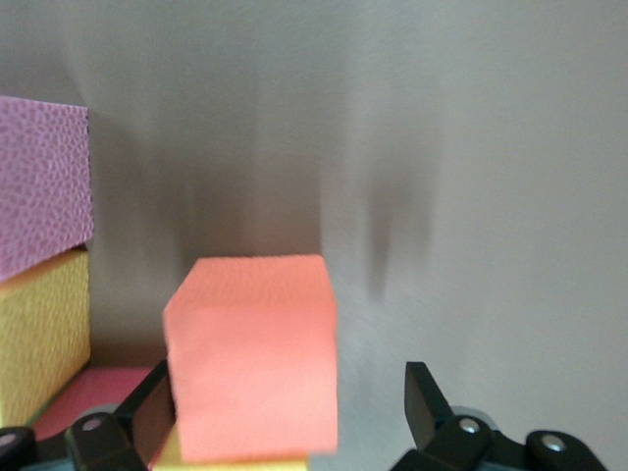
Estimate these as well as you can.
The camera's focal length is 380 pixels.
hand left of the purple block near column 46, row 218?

no

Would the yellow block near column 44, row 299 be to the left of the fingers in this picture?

yes

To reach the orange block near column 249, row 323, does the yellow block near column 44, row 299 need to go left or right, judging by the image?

right

